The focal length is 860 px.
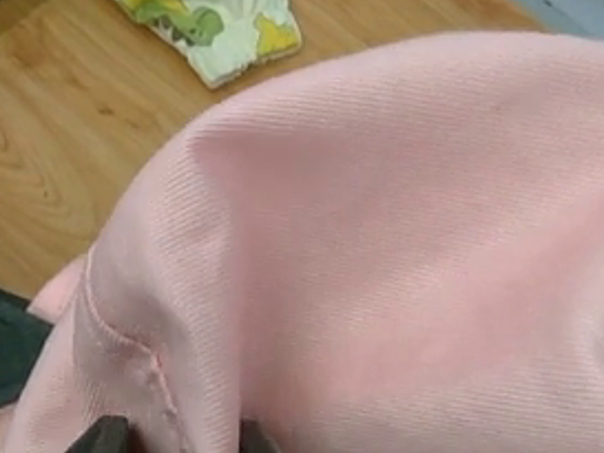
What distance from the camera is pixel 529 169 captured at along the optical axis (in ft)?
0.56

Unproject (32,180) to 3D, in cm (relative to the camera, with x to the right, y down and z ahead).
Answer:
(-16.5, -2.8, 51.8)

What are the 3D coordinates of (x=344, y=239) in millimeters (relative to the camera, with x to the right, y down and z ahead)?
(8, 3, 164)

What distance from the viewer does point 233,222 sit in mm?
146

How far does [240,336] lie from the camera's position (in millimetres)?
140

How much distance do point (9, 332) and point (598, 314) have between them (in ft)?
0.46

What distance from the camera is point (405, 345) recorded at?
0.542 feet

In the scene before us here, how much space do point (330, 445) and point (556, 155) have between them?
0.231ft

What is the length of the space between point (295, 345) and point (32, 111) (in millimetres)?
427

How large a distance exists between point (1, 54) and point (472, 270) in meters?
0.47

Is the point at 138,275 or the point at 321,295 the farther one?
the point at 321,295

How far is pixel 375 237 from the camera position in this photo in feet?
0.55

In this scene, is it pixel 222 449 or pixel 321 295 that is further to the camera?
pixel 321 295

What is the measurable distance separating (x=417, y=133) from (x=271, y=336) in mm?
45

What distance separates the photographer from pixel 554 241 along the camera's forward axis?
17.2 centimetres

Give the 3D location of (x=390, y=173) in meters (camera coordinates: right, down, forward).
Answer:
(0.016, -0.009, 0.163)

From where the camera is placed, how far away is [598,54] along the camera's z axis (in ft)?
0.57

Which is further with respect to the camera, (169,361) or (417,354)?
(417,354)

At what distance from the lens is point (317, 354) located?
0.539 ft

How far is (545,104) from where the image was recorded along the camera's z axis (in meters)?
0.17
